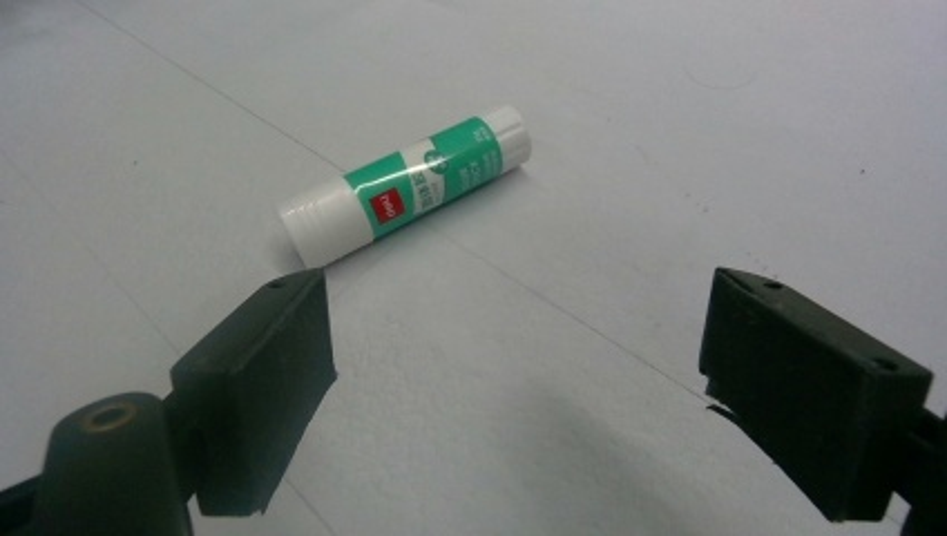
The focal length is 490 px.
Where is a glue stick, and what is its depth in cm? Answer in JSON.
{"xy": [407, 186], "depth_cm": 17.2}
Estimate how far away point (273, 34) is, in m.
0.283
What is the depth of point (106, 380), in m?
0.157
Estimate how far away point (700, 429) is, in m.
0.138
